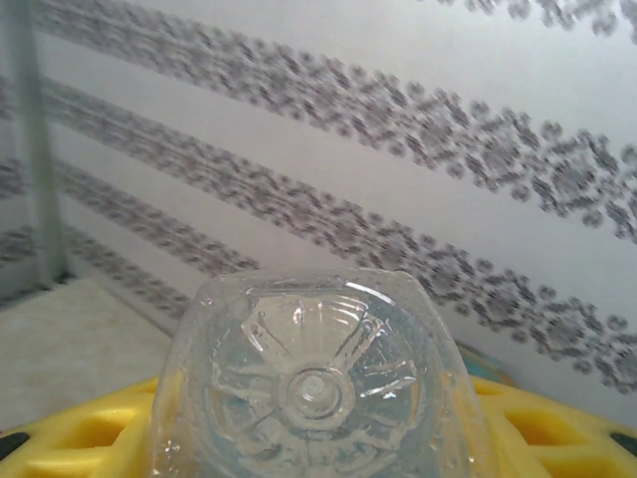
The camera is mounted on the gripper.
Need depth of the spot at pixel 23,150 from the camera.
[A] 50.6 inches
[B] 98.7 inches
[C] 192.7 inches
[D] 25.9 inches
[D] 25.9 inches
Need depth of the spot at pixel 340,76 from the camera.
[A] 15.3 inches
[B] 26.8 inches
[A] 15.3 inches
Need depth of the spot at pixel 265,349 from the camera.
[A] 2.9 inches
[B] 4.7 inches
[A] 2.9 inches
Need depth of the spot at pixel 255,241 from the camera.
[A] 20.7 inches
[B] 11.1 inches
[A] 20.7 inches
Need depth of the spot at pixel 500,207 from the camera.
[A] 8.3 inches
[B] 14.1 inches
[B] 14.1 inches
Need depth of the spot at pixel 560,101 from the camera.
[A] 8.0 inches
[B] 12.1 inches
[B] 12.1 inches
